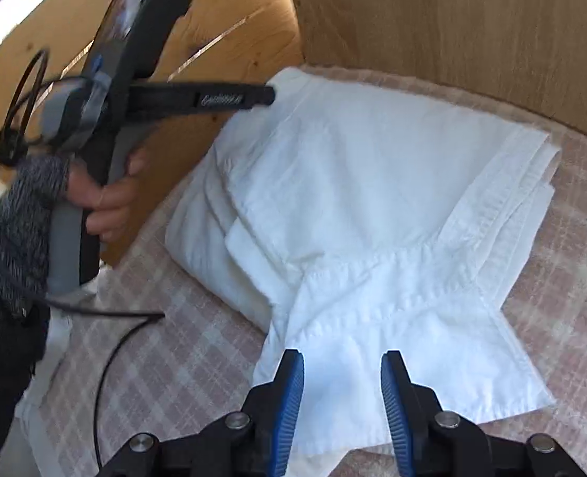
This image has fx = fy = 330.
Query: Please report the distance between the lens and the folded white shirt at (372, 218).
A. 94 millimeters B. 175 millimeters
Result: B. 175 millimeters
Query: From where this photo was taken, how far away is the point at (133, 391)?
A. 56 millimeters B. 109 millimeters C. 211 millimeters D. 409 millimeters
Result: C. 211 millimeters
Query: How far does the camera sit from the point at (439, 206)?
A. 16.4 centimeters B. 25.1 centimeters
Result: A. 16.4 centimeters
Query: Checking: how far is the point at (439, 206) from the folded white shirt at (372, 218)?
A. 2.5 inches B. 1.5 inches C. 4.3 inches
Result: B. 1.5 inches
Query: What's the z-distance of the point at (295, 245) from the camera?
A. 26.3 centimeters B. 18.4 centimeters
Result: B. 18.4 centimeters
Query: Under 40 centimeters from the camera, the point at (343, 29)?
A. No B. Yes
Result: B. Yes
